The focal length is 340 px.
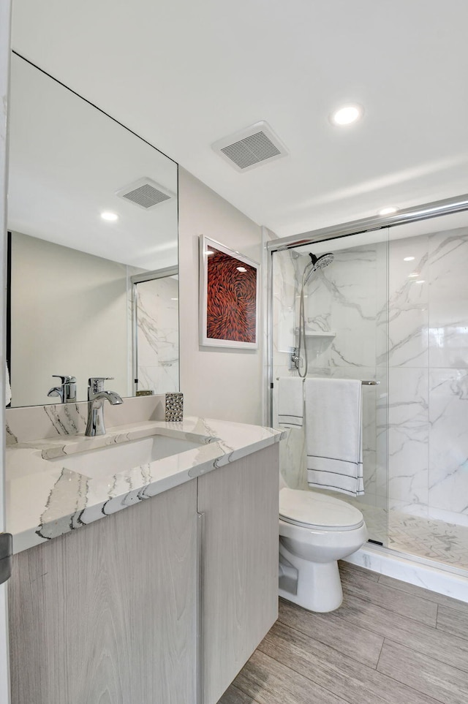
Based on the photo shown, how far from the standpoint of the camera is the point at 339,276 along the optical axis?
6.77ft

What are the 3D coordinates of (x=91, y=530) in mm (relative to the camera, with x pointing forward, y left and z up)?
(629, 265, -330)

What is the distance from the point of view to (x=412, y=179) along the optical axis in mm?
1814

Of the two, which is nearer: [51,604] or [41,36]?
[51,604]

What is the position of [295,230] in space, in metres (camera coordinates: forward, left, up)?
(2.55, -0.46, 0.91)

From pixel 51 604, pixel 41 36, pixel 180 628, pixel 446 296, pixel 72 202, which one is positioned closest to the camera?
pixel 51 604

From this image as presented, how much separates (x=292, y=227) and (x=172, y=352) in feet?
4.70

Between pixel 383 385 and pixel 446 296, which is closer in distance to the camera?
pixel 383 385

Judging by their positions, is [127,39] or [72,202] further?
[72,202]

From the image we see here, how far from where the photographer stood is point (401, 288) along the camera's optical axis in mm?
2680

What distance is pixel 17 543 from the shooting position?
502 millimetres

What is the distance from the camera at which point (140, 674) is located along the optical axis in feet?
2.39

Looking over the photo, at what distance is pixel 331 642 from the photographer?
1.41 meters

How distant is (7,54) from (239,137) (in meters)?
1.24

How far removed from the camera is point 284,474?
84.0 inches

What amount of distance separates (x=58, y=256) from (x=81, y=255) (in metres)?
0.09

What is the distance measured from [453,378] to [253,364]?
148 centimetres

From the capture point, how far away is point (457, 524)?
7.88 feet

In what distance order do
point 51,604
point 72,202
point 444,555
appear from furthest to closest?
point 444,555 → point 72,202 → point 51,604

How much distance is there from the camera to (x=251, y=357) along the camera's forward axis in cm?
225

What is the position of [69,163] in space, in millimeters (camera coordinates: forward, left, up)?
(1229, 596, 682)

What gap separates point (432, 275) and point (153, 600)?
272 centimetres

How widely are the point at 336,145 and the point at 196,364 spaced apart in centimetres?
121
